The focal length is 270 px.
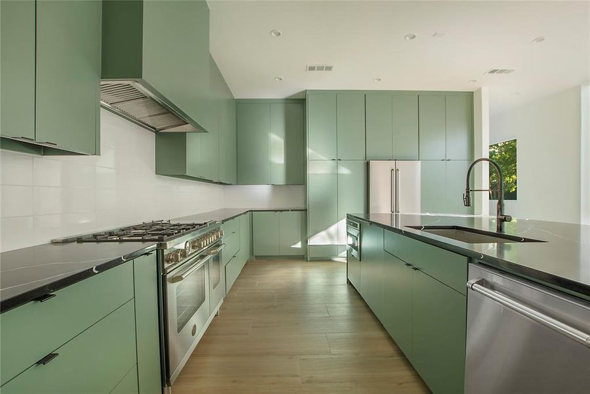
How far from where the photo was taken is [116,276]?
3.44 ft

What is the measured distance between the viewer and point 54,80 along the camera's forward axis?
1053 mm

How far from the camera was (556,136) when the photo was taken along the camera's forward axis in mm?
5094

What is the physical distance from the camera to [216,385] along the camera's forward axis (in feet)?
5.30

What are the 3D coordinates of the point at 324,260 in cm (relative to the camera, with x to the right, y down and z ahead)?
(52, 111, 466)

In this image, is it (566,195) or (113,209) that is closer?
(113,209)

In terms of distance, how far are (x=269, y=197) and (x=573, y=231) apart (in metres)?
4.36

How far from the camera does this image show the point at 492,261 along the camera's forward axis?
95 centimetres

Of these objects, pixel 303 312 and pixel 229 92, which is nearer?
pixel 303 312

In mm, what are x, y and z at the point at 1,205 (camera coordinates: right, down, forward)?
(-1267, 35, 1150)

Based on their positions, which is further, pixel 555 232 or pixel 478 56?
pixel 478 56

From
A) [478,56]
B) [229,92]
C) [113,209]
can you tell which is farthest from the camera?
[229,92]

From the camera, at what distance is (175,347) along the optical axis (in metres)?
1.55

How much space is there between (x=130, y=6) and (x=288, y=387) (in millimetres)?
2266

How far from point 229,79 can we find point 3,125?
357cm

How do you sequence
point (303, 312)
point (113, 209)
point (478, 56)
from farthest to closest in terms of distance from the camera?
1. point (478, 56)
2. point (303, 312)
3. point (113, 209)

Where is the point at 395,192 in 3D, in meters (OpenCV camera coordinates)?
(1.69, -0.07, 4.48)

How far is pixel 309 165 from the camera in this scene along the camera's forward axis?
15.0ft

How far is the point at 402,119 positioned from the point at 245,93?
2.76 metres

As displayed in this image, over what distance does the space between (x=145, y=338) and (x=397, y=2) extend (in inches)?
127

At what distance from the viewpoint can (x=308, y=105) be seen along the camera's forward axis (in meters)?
4.52

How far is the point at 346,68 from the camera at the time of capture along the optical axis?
3.77 metres

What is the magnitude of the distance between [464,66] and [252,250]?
14.1ft
